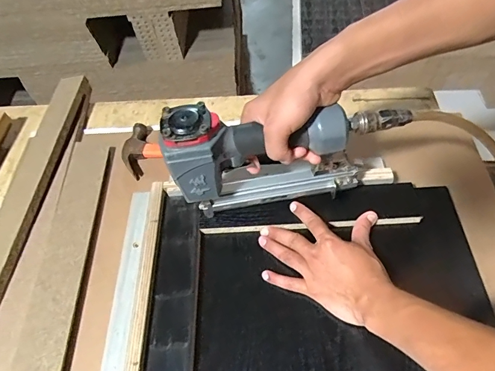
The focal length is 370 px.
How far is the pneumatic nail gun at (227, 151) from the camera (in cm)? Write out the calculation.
Opposite edges: (160, 121), (409, 121)
Actual size ≈ 28.8 cm
Apparent size = 409 - 160 = 249 px
Distance from the camera = focal length * actual size / apparent size = 370 * 28.8 / 249 = 42.8 cm
